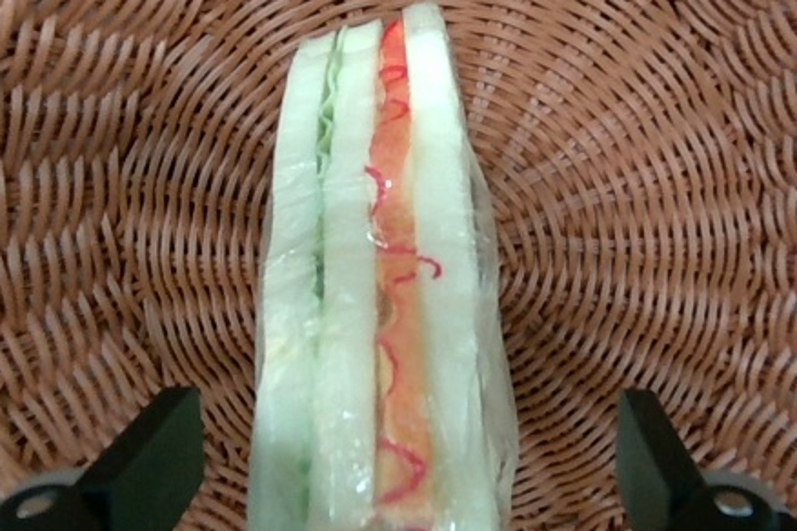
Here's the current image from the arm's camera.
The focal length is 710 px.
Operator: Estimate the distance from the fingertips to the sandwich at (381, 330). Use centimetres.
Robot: 2.6 centimetres
